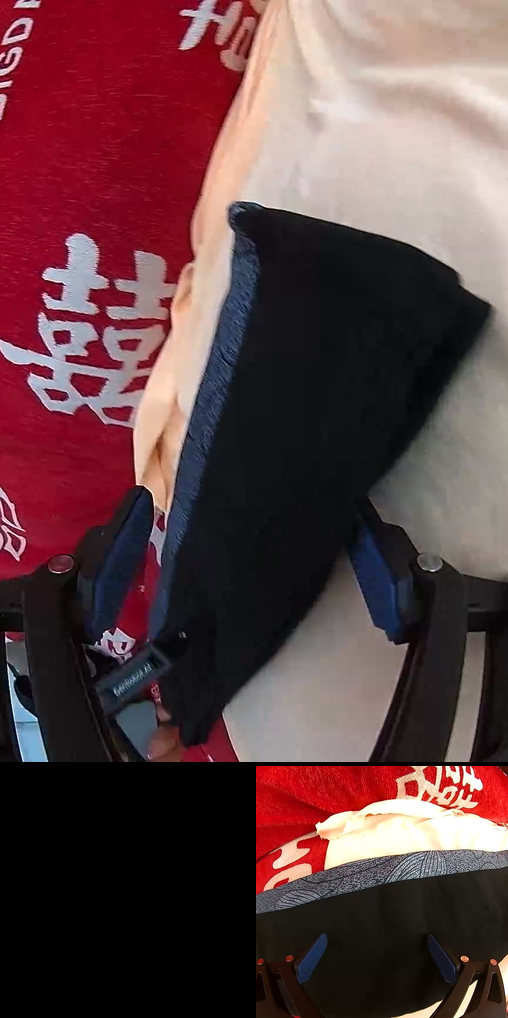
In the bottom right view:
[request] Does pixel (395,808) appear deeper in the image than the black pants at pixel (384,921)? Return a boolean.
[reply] true
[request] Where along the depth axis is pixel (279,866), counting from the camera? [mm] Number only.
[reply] 176
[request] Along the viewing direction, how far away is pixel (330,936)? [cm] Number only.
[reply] 11.6
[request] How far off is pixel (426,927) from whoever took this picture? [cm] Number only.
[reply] 11.8
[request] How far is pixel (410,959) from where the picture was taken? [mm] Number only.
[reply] 107
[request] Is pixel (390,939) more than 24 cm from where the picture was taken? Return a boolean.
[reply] false
